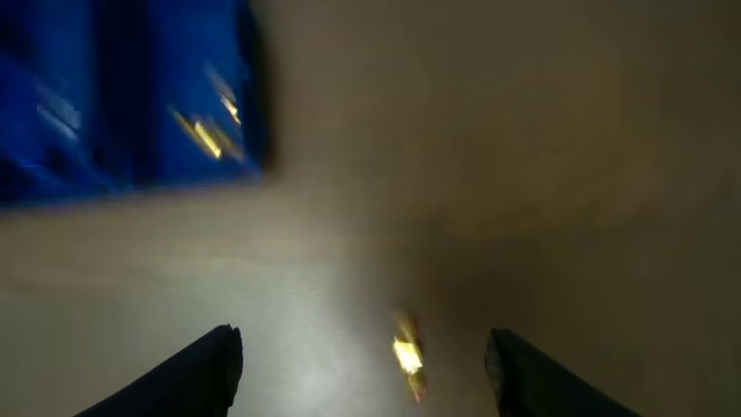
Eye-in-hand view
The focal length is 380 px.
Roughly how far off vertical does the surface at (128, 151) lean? around 12°
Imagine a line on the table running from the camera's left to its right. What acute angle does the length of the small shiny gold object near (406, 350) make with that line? around 78°
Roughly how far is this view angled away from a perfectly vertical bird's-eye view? around 8°
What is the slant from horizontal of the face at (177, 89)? around 0°
